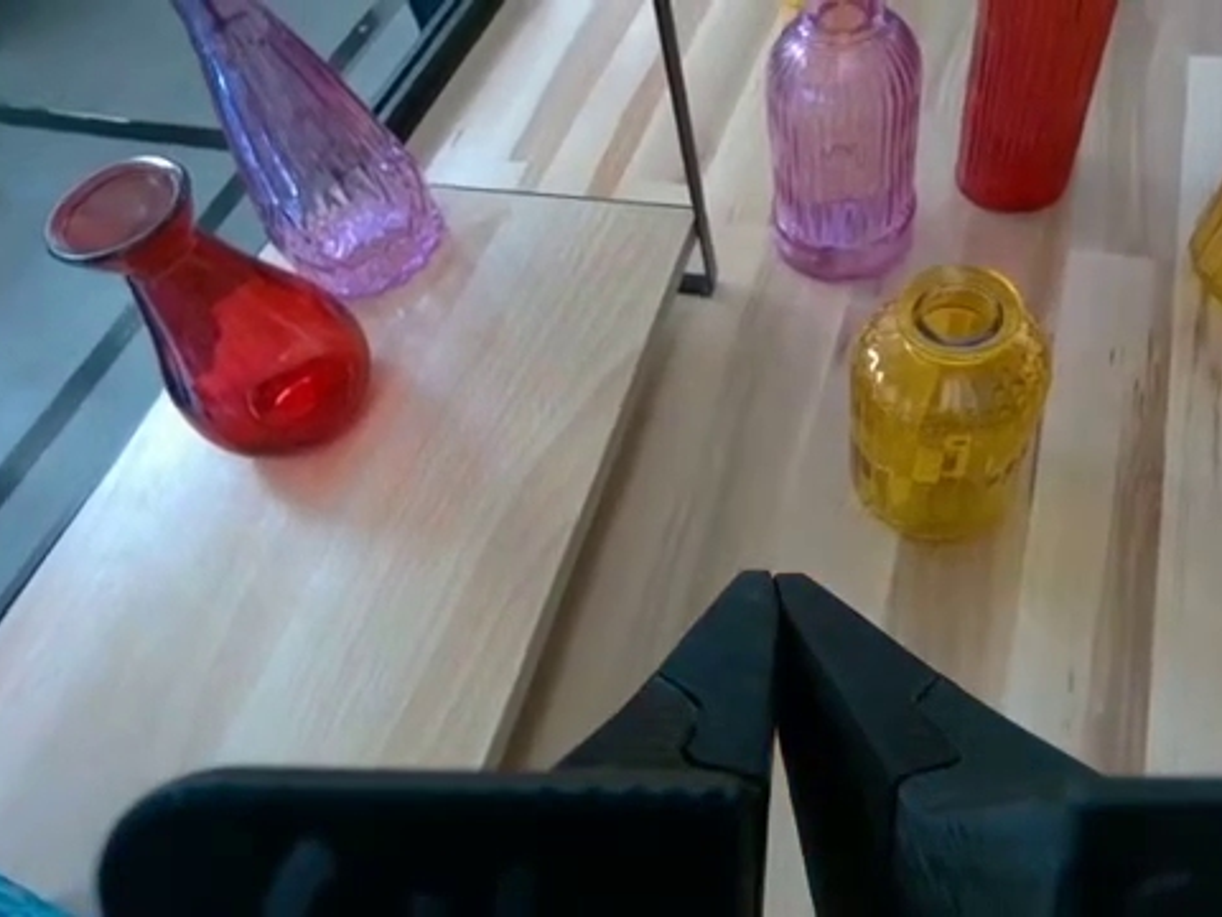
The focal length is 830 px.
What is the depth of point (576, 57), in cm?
49.4
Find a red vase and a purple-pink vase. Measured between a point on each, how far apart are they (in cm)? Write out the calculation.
Red vase: pixel (260, 342), depth ~ 27.7 cm
Purple-pink vase: pixel (843, 62), depth ~ 30.1 cm
Difference across the image ~ 22.7 cm
Depth difference = 30.1 - 27.7 = 2.4 cm
Distance = sqrt(difference across the image**2 + depth difference**2) = sqrt(22.7**2 + 2.4**2) = 22.8 cm
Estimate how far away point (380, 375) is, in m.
0.325
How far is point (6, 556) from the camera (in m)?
1.435
